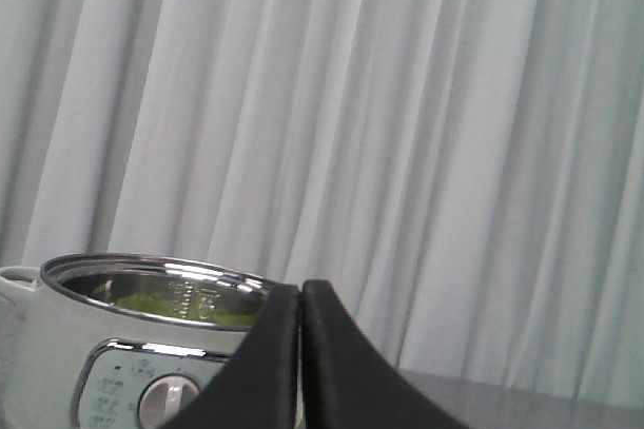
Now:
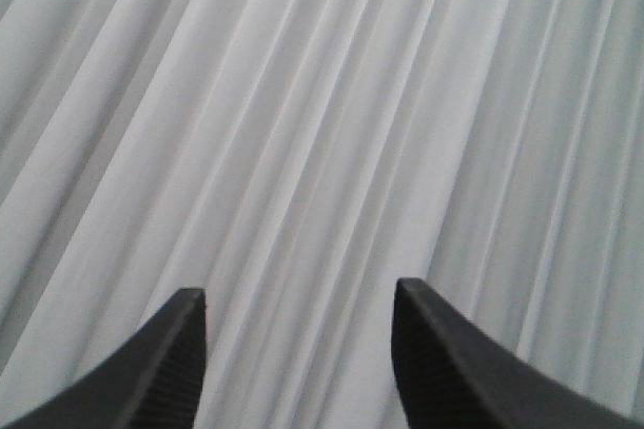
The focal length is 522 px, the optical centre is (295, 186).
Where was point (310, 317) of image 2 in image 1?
[397, 153]
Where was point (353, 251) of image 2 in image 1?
[433, 76]
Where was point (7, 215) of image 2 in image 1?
[71, 95]
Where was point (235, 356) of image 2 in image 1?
[326, 204]
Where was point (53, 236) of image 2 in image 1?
[120, 112]
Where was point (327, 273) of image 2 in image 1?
[408, 104]
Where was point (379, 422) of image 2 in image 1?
[488, 247]
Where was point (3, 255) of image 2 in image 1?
[78, 136]
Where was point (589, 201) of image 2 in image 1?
out of view
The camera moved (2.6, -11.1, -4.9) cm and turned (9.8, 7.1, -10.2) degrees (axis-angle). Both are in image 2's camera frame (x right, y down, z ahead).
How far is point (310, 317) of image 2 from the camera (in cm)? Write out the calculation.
Match in image 1: (397, 153)
Lens distortion: small
With the camera's turn undone = (397, 153) rotated by (-9.8, -7.1, 10.2) degrees = (328, 255)
Shift in y = 255 - 317 = -62 px
Pixels from centre = 255 - 186 = 69 px
Depth = (focal length · move down - pixels from centre · move ahead) / shift = (522 · (-11.1) - 69 · (-4.9)) / (-62) = (-5794.2 - (-338.1)) / (-62) = -5456.1 / (-62) = 88.0 cm
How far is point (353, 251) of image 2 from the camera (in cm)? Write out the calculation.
Match in image 1: (433, 76)
Lens distortion: small
With the camera's turn undone = (433, 76) rotated by (-9.8, -7.1, 10.2) degrees = (373, 187)
Shift in y = 187 - 251 = -64 px
Pixels from centre = 187 - 186 = 1 px
Depth = (focal length · move down - pixels from centre · move ahead) / shift = (522 · (-11.1) - 1 · (-4.9)) / (-64) = (-5794.2 - (-4.9)) / (-64) = -5789.3 / (-64) = 90.5 cm
